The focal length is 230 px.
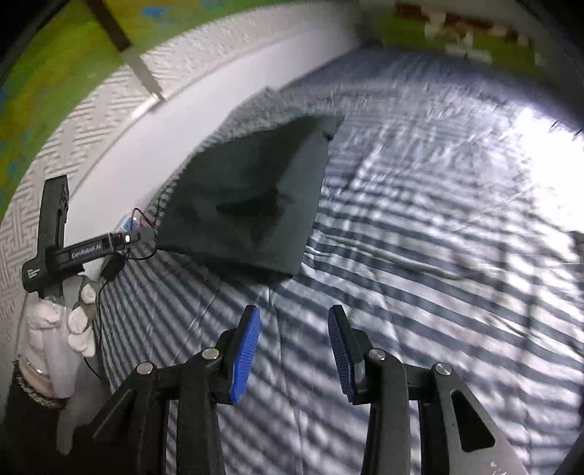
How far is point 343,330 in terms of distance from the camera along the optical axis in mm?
97

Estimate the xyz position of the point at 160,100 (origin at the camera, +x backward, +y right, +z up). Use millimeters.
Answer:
(-412, -348, 396)

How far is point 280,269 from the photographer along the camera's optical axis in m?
0.24

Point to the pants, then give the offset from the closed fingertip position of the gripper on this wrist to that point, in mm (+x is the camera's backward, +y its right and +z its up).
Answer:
(248, 204), offset (-153, -59, 98)

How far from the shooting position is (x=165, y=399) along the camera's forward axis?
6.0cm

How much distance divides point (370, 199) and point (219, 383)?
276mm

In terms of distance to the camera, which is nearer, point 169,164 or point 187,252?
point 187,252

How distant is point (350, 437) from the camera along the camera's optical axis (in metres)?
0.15

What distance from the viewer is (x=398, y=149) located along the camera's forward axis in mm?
314

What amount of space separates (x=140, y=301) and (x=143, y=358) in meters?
0.12

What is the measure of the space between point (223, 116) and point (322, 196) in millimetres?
582

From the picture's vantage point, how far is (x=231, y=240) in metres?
0.27

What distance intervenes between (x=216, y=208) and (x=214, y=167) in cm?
9.0

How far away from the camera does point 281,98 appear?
66.1 centimetres

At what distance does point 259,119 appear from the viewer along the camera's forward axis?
59.2 cm

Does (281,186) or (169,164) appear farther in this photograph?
(169,164)

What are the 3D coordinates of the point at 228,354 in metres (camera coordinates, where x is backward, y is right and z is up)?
(-0.079, -0.025, -0.040)

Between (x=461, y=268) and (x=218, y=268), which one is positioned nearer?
(x=461, y=268)
